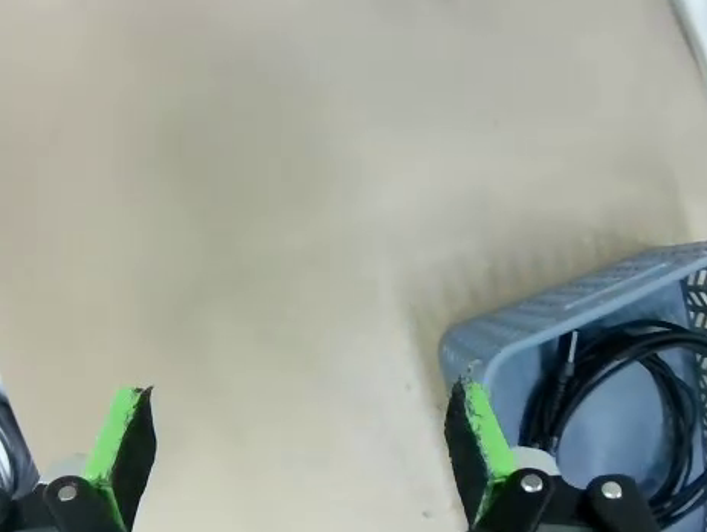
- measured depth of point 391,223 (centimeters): 36.1
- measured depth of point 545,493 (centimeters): 9.0
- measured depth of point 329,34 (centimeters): 35.2
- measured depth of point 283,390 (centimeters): 35.8
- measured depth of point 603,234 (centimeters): 37.5
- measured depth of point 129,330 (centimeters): 34.8
